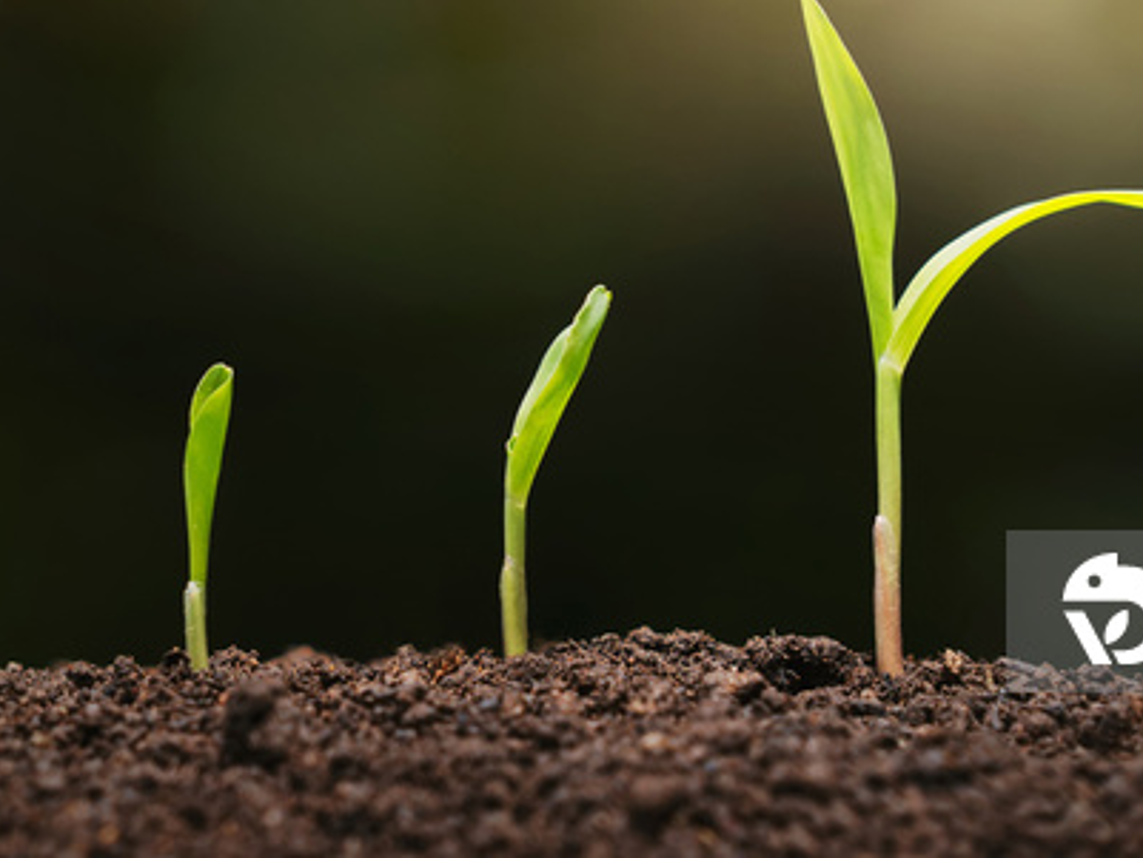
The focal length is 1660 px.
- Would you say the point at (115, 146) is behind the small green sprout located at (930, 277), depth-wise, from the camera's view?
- yes
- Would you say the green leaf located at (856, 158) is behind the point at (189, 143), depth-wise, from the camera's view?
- no
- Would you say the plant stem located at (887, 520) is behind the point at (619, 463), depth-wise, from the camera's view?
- no
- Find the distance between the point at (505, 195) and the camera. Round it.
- about 26 cm
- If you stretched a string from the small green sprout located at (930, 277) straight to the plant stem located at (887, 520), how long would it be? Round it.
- about 3 cm
